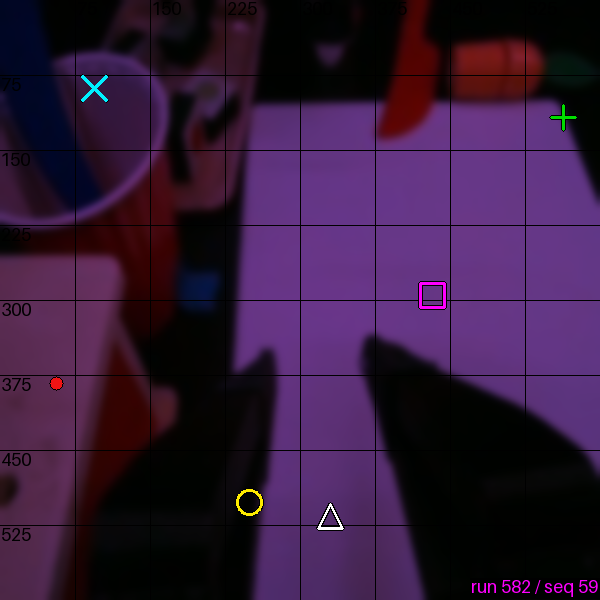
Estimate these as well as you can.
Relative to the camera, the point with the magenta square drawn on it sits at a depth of 295 millimetres.
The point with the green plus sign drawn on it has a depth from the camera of 363 millimetres.
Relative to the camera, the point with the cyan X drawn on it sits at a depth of 254 millimetres.
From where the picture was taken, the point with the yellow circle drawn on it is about 110 millimetres away.
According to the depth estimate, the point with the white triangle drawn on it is 239 millimetres from the camera.
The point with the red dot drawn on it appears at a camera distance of 163 millimetres.
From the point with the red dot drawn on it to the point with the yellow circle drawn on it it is 93 millimetres.
